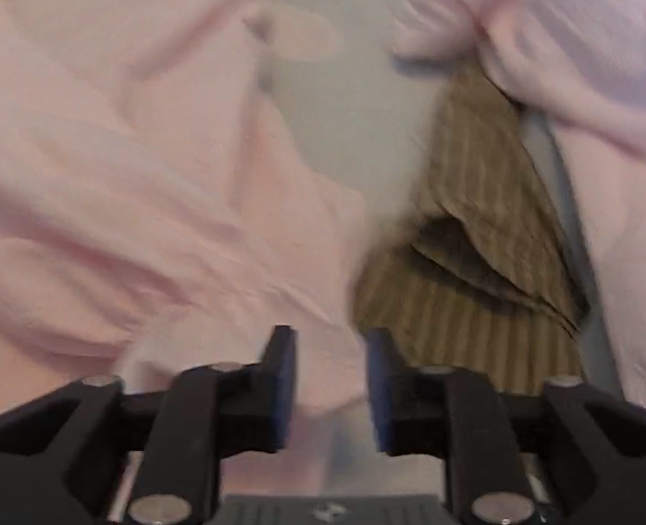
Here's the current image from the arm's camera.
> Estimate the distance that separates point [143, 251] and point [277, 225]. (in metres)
0.080 m
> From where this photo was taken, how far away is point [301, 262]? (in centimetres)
28.2 cm
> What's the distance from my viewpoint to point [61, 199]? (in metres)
0.233 m
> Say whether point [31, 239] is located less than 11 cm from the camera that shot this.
no
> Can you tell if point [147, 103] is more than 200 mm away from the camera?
yes
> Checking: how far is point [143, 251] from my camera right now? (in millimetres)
228 mm
